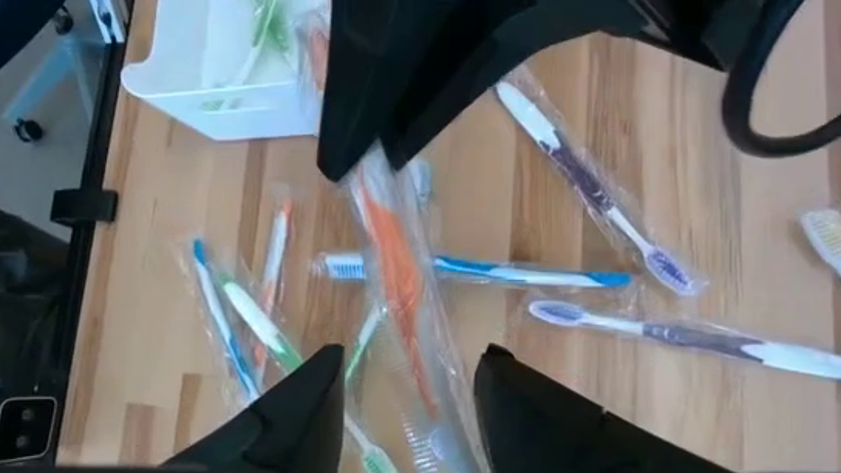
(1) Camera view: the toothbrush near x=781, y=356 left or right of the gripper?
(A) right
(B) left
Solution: A
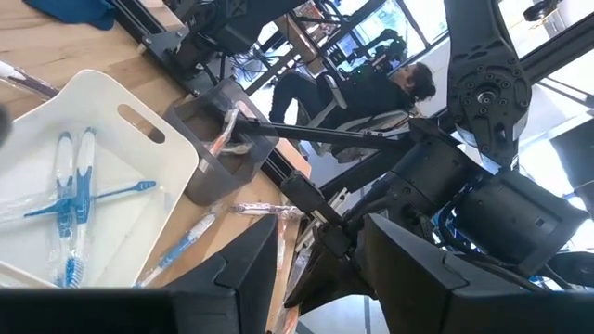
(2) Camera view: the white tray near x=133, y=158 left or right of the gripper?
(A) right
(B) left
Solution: B
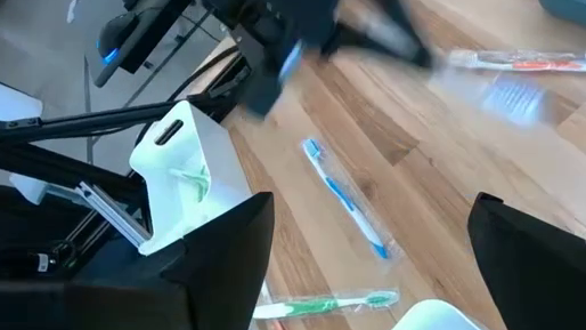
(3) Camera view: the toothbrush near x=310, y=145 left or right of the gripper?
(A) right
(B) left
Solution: B
